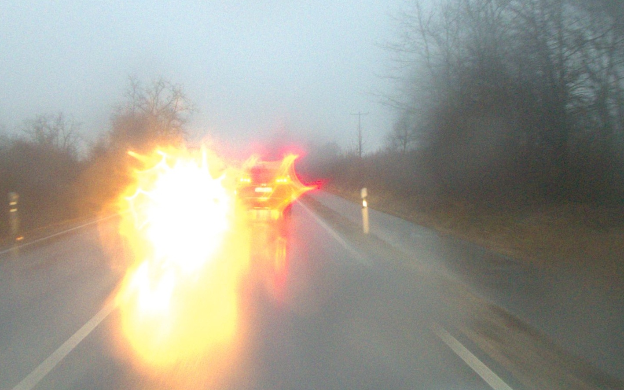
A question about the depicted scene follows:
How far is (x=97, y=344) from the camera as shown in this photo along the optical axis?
6.56 metres

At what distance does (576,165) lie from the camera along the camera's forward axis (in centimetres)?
3011

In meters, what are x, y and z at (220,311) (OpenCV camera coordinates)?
(-0.98, 1.19, 7.60)

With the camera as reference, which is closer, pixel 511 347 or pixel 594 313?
pixel 511 347

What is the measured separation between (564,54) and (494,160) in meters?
7.36

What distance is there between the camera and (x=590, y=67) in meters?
24.0

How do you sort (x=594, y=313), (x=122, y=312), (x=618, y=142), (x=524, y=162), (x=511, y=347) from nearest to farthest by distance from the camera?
(x=511, y=347)
(x=122, y=312)
(x=594, y=313)
(x=618, y=142)
(x=524, y=162)

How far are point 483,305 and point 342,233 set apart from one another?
26.8ft

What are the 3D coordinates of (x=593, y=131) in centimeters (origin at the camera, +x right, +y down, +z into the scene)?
(1131, -244, 2907)

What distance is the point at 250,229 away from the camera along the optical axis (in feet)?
68.2

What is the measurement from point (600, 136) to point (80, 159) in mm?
24377

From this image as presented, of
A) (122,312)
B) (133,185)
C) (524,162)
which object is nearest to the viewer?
(122,312)

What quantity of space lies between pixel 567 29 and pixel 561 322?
1820 centimetres

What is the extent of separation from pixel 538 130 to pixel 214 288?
1686 cm

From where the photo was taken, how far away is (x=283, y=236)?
68.4ft

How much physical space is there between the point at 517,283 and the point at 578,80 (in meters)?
15.5

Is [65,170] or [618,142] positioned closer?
[618,142]

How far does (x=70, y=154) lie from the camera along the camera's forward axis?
112ft

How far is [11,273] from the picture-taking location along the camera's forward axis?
16696 millimetres

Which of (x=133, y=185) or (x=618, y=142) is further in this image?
(x=133, y=185)

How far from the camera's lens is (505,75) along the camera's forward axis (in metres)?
25.1

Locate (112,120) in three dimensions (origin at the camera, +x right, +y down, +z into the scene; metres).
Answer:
(-14.16, -5.06, 49.78)

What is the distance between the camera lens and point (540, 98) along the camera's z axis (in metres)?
22.3
